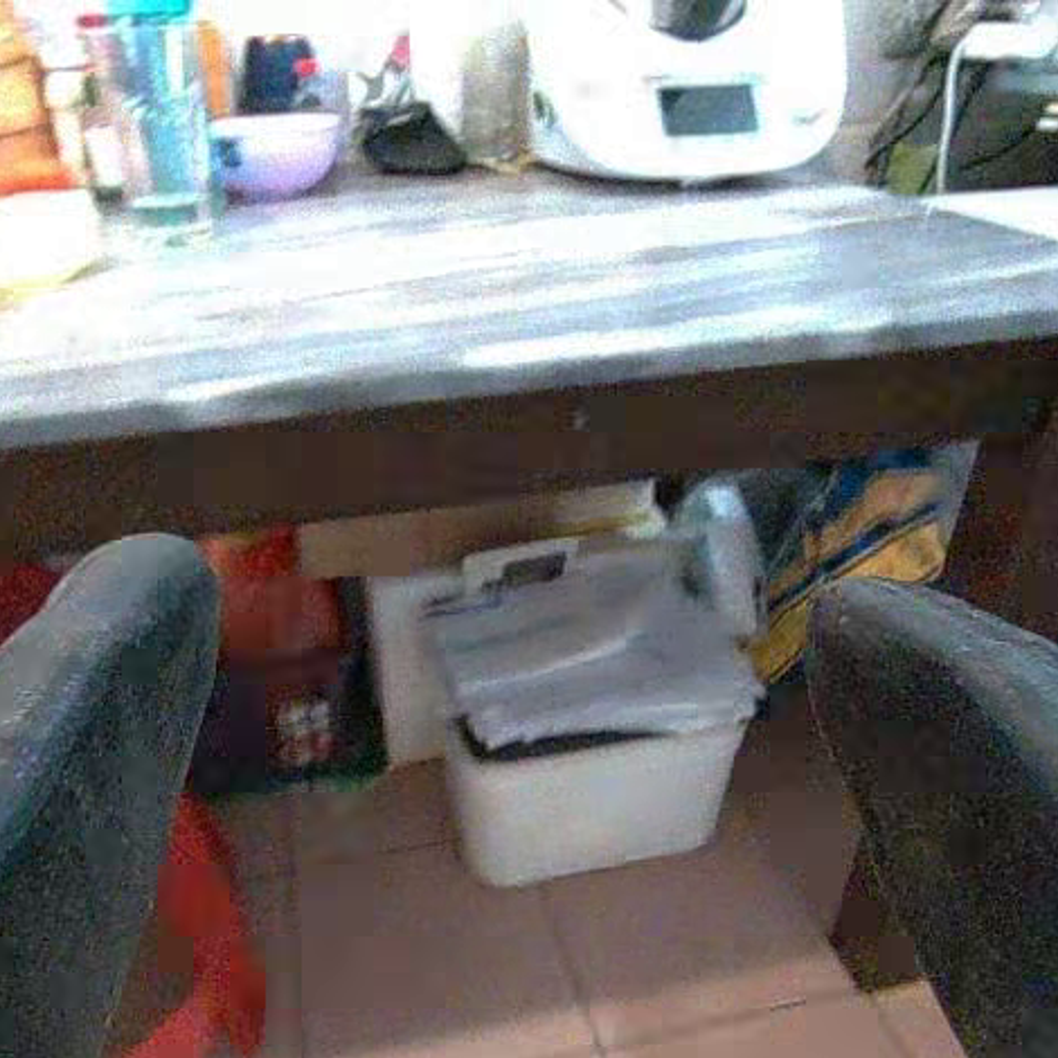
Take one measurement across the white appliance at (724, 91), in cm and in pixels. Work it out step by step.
Physical size ≈ 28.3 cm
Edges: (530, 91), (845, 91)
Size in pixels = 845 - 530 = 315 px
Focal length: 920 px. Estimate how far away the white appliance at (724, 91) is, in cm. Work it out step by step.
Distance = focal length · physical size / size in pixels = 920 · 28.3 / 315 = 82.7 cm
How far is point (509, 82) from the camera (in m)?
0.976
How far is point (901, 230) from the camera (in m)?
0.649
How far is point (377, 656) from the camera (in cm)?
108.5
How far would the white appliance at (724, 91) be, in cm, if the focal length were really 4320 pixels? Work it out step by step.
Distance = focal length · physical size / size in pixels = 4320 · 28.3 / 315 = 388.1 cm
